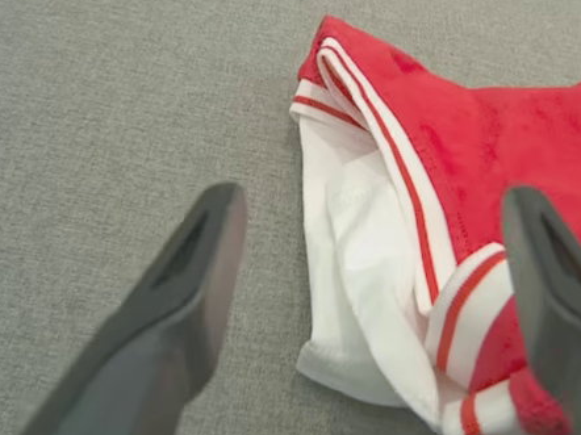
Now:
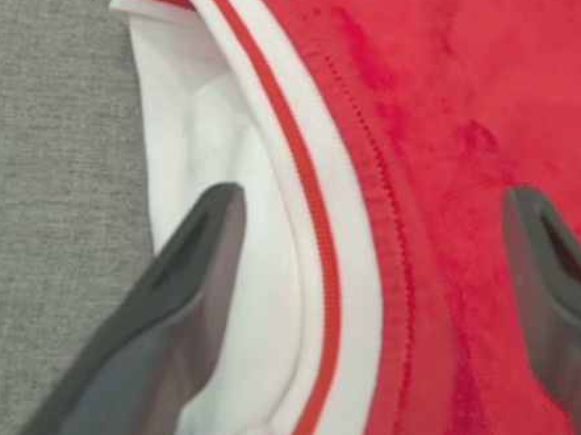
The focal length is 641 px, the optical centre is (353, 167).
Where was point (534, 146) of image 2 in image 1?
hidden
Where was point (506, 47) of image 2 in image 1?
[533, 160]
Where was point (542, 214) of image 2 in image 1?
on the gripper
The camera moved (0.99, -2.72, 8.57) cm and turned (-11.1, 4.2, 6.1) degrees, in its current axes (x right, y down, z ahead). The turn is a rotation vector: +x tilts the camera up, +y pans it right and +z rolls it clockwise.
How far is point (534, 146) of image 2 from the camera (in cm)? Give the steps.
Match in image 1: hidden, so can't triangulate
Estimated depth ~ 14.9 cm
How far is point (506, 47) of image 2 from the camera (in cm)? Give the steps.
Match in image 1: (533, 160)
Lens distortion: small
With the camera's turn undone = (533, 160) rotated by (11.1, -4.2, -6.1) degrees = (478, 18)
Parallax in y = 18 - 47 = -29 px
Pixels from centre = 18 - 167 = -149 px
Depth = (focal length * move down - pixels from centre * move ahead) / parallax = (641 * (-2.72) - (-149) * 8.57) / (-29) = (-1743.52 - (-1276.93)) / (-29) = -466.59 / (-29) = 16.1 cm
